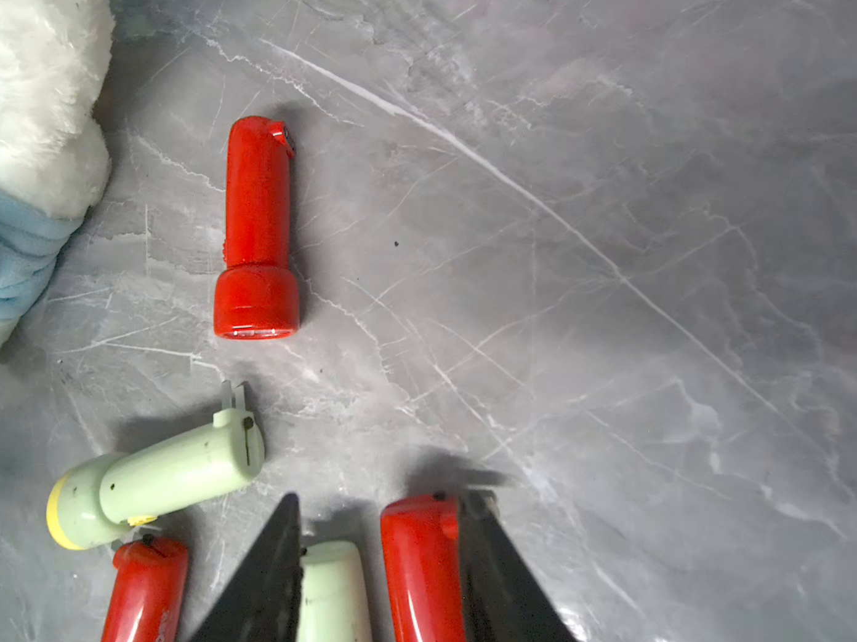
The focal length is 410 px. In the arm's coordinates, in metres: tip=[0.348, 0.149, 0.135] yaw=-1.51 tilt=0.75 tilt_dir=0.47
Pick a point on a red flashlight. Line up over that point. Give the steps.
Red flashlight: pixel (257, 293)
Spot straight below the gripper: (456, 442)
Gap right in the image ≈ -0.095 m
Gap up in the image ≈ 0.069 m
Image right, in the arm's axes = (cos(yaw), sin(yaw)) = (cos(-1.51), sin(-1.51)) = (0.061, -0.998)
Image up, in the arm's axes = (-sin(yaw), cos(yaw)) = (0.998, 0.061)
Move = gap right × image right + gap up × image up = -0.095 × (0.061, -0.998) + 0.069 × (0.998, 0.061) = (0.063, 0.099) m
Goal = tip + move = (0.348, 0.149) + (0.063, 0.099) = (0.411, 0.248) m
Distance to move = √(0.063² + 0.099²) = 0.117 m
Lined up before moving (within 0.02 m)? 0.117 ≥ 0.02, so no
